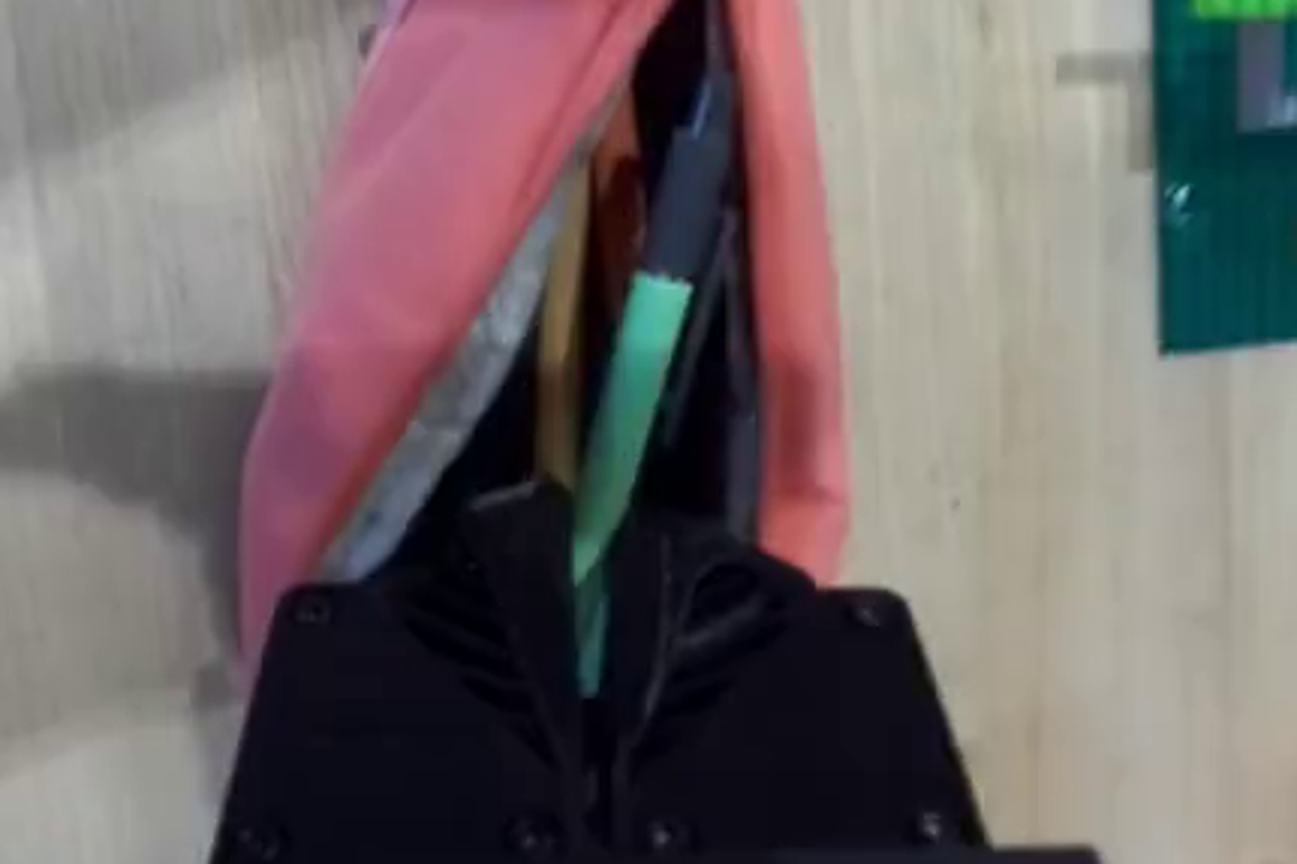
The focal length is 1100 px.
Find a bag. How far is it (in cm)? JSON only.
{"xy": [464, 215], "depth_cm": 17.7}
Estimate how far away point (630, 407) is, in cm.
19.9
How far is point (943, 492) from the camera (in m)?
0.30
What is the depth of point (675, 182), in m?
0.20
